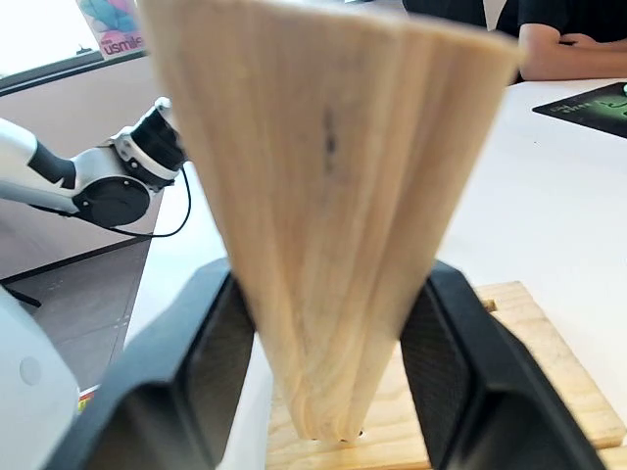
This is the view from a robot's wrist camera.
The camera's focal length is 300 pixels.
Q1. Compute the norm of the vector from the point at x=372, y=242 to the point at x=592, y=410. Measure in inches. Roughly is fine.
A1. 10 inches

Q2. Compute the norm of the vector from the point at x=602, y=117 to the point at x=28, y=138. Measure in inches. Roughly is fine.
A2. 36 inches

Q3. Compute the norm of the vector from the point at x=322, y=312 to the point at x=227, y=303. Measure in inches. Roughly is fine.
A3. 1 inch

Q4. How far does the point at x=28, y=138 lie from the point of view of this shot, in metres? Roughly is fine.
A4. 0.32 metres

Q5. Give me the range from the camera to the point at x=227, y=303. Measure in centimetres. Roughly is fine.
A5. 7 centimetres

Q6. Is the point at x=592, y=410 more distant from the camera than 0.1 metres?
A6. Yes

